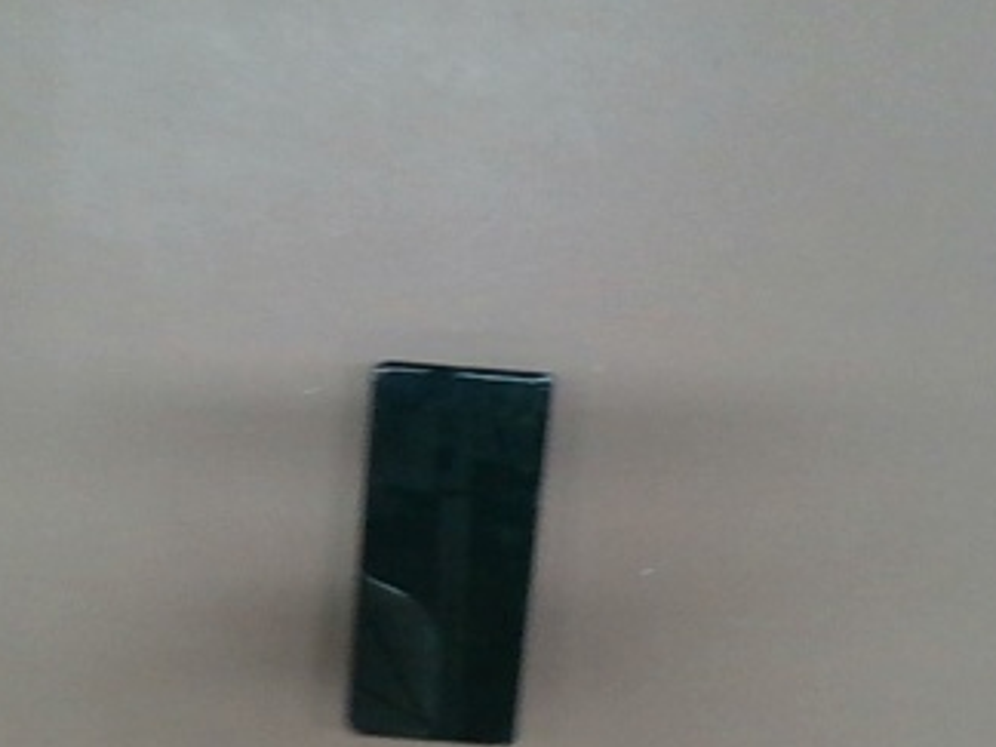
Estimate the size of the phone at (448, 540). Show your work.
Physical span ≈ 15.6 cm
Opposite edges: (432, 739), (462, 371)
Apparent span = sqrt((462 - 432)^2 + (739 - 371)^2) = 369 px
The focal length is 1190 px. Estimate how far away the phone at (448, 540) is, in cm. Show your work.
Depth = focal length * physical span / apparent span = 1190 * 15.6 / 369 = 50.3 cm
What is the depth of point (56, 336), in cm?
46.9
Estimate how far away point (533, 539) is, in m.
0.48
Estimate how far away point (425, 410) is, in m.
0.47
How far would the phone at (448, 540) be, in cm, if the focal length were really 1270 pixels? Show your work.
Depth = focal length * physical span / apparent span = 1270 * 15.6 / 369 = 53.7 cm
